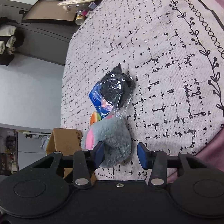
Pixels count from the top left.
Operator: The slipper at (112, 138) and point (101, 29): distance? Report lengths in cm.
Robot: 39.5 centimeters
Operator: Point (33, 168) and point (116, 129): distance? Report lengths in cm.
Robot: 15.5 centimeters
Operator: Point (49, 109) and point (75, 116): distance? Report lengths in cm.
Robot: 113.2 centimeters
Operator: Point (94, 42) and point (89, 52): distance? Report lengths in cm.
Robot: 4.4 centimeters
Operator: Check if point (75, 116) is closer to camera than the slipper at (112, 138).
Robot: No
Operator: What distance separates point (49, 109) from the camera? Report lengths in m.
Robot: 1.414 meters
